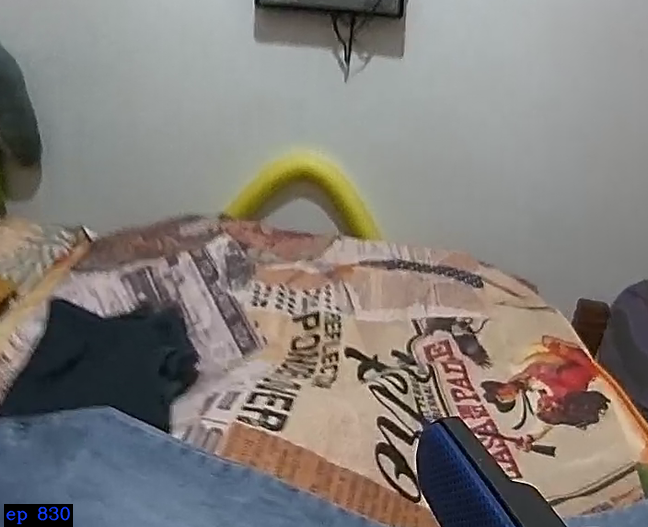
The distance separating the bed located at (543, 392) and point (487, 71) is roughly 1.11 meters.
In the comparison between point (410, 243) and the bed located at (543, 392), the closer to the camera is the bed located at (543, 392).
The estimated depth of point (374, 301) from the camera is 0.79 meters.
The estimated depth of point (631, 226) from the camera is 1.61 meters.
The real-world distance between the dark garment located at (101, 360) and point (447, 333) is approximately 0.44 meters.
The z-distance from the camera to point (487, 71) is 1.50 meters.
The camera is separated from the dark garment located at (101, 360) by 0.62 meters.
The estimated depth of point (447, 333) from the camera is 0.75 meters.
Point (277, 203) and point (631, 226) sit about 1.13 meters from each other.
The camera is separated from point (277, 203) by 1.67 meters.
